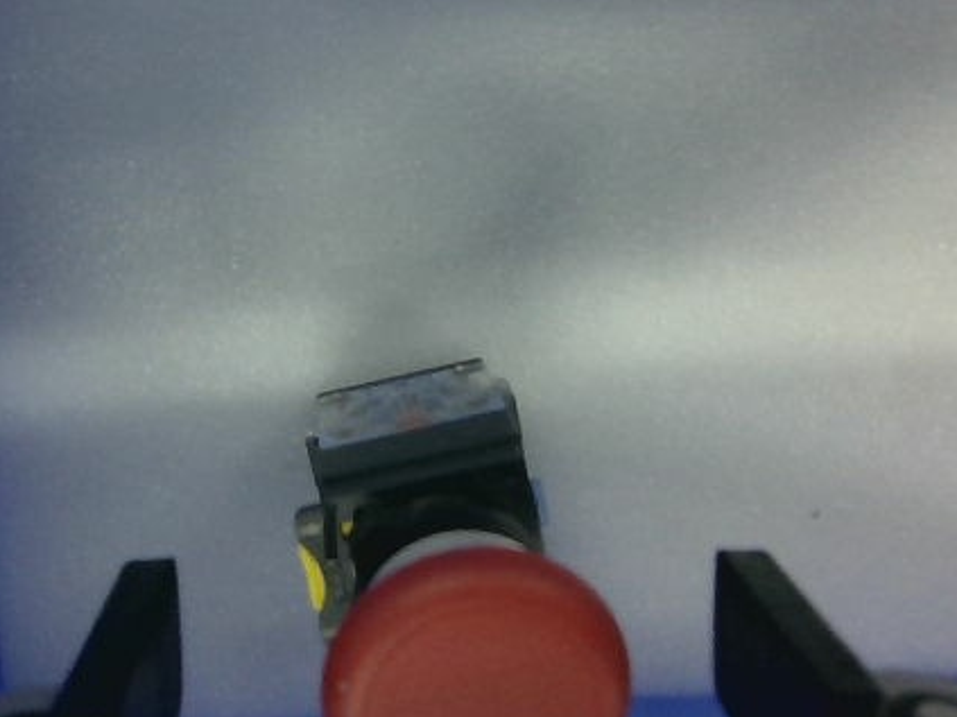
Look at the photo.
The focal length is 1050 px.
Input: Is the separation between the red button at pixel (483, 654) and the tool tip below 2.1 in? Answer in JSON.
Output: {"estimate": true}
